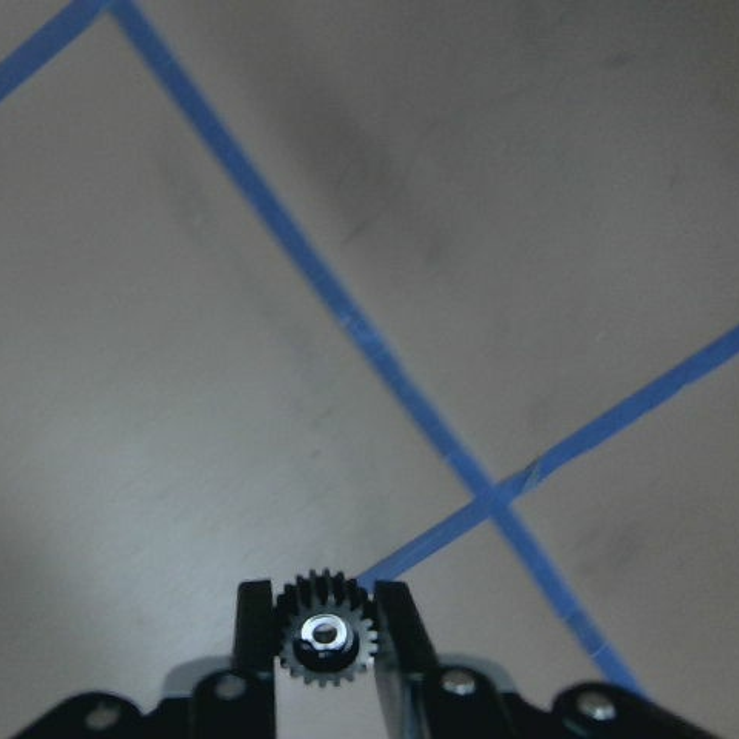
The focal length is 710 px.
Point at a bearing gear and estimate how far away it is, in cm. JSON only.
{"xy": [330, 638], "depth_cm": 14.9}
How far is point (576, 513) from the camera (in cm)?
28.7
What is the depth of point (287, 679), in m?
0.304
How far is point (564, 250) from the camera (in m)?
0.265
